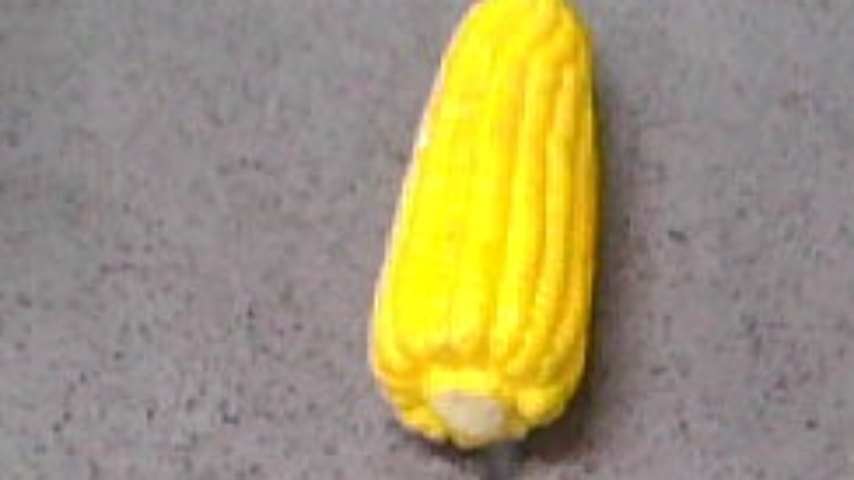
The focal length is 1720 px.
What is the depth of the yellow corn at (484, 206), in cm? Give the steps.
Actual size: about 4.9 cm
Endpoints: (401, 199), (596, 217)
Size in the image = sqrt((596 - 401)^2 + (217 - 199)^2) = 196 px
Distance = focal length * actual size / size in the image = 1720 * 4.9 / 196 = 43.0 cm
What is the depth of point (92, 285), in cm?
46.3
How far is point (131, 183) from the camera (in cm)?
49.6
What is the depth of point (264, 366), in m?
0.44
